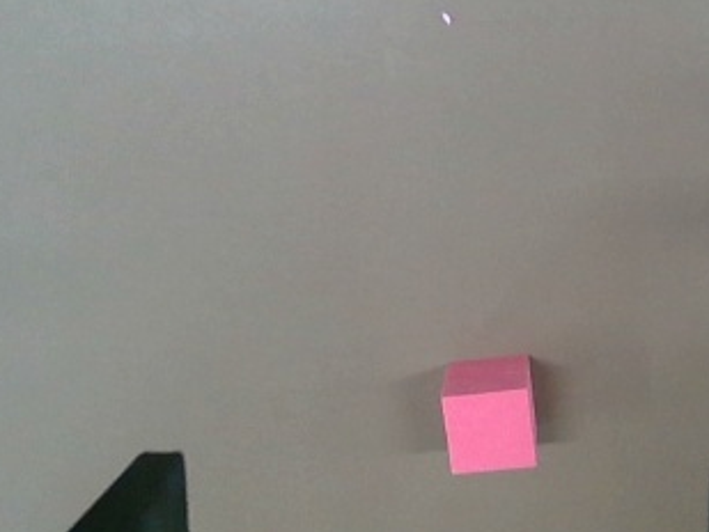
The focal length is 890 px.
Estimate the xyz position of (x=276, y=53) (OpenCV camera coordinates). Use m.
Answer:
(-0.053, -0.148, 0.625)

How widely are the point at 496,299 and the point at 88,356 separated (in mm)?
312

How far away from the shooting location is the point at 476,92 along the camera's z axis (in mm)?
609

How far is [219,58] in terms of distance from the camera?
2.075 ft

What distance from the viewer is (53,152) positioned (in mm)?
675

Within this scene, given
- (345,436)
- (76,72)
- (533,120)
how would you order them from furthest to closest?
(345,436) > (76,72) > (533,120)

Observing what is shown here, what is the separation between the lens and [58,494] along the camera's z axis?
30.08 inches

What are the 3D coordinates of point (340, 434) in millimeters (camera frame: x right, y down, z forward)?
(-8, 127, 708)

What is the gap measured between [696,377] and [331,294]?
0.279 meters

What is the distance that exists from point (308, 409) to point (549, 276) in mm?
211

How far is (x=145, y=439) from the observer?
737 millimetres

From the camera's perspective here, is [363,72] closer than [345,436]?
Yes

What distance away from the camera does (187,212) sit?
672 mm

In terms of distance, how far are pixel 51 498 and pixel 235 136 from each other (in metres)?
0.332

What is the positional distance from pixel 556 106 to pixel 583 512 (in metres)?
0.319

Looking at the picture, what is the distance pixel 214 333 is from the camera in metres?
0.699

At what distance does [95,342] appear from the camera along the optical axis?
71.8cm

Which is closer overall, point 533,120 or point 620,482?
point 533,120

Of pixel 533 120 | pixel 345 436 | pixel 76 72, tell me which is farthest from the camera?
pixel 345 436

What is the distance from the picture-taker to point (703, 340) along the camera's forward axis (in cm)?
63.6

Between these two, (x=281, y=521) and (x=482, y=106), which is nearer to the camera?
(x=482, y=106)

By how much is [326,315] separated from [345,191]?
0.096 m

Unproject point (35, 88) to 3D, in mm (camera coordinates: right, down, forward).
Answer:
(-223, -128, 662)
